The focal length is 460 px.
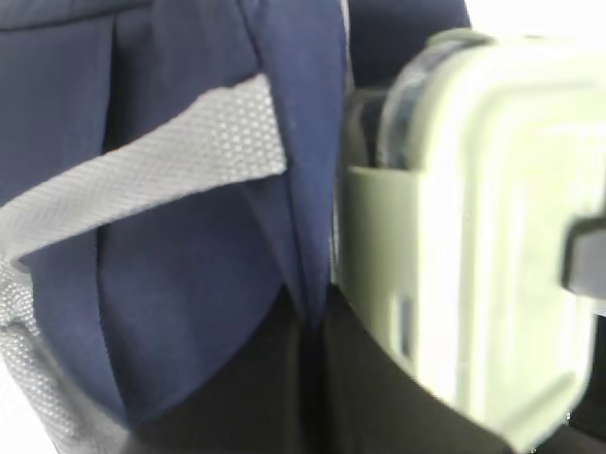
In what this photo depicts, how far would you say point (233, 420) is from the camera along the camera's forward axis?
0.061 meters

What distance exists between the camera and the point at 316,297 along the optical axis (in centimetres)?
10.5

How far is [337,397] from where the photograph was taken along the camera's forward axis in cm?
7.1

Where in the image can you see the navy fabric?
(189, 265)

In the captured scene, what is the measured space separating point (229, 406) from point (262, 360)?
0.015 metres

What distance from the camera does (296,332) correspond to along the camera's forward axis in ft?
0.301

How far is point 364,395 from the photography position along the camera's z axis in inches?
2.74

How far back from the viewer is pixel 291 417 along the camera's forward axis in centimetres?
6.2

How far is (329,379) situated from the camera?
0.080 metres

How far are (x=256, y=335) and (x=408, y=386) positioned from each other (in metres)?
0.030

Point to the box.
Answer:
(473,236)

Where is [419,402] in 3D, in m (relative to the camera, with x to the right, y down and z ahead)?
(0.017, 0.028, 0.068)

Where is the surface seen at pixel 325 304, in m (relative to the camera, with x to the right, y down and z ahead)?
(0.005, 0.021, 0.104)

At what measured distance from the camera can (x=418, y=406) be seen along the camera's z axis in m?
0.067
